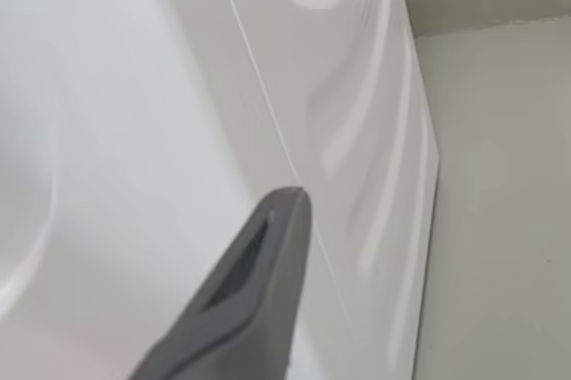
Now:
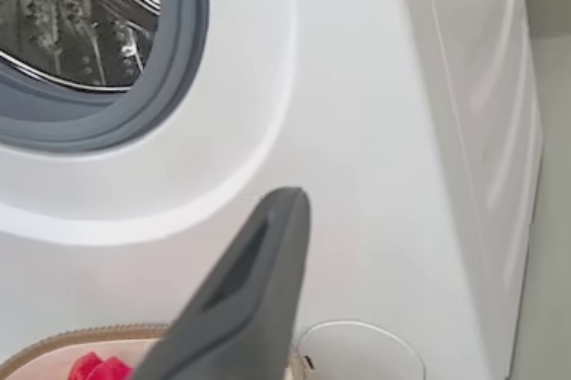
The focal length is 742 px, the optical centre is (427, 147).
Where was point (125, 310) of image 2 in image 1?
out of view
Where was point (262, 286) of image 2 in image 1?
on the gripper
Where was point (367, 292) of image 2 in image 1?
out of view
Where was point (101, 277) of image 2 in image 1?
out of view
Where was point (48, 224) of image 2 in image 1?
out of view
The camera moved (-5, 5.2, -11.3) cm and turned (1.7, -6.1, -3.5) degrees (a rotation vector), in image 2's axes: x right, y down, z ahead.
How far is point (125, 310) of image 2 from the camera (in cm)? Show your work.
In image 1: out of view, so can't triangulate
Depth by eye ~ 64.8 cm
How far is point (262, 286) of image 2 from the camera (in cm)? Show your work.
In image 1: it moves with the camera, so can't triangulate
Depth by eye ~ 8.9 cm
